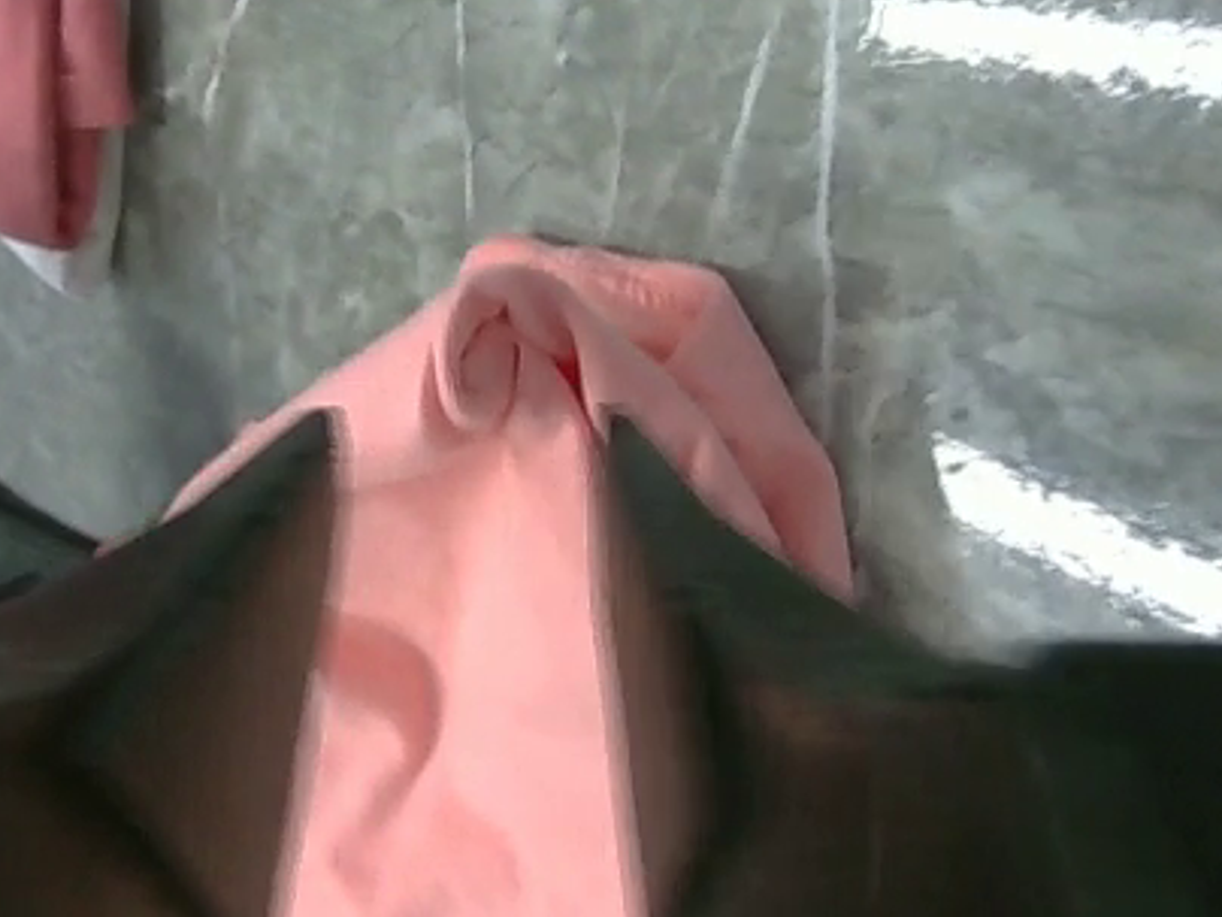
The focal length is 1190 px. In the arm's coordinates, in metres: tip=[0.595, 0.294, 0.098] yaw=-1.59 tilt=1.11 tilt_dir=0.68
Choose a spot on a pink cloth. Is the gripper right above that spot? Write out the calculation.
Pink cloth: at (461, 851)
Where the gripper would land: (834, 369)
Error right in the picture ~ -0.050 m
Error up in the picture ~ -0.094 m
Picture right, in the arm's axes = (cos(yaw), sin(yaw)) = (cos(-1.59), sin(-1.59)) = (-0.019, -1.000)
Picture up, in the arm's axes = (-sin(yaw), cos(yaw)) = (1.000, -0.019)
Move = error right * picture right + error up * picture up = -0.050 * (-0.019, -1.000) + (-0.094) * (1.000, -0.019) = (-0.093, 0.052) m
New position = tip + move = (0.595, 0.294) + (-0.093, 0.052) = (0.502, 0.346) m
Length of the move = sqrt((-0.093)**2 + 0.052**2) = 0.107 m
Lined up (within 0.02 m)? 0.107 >= 0.02, so no
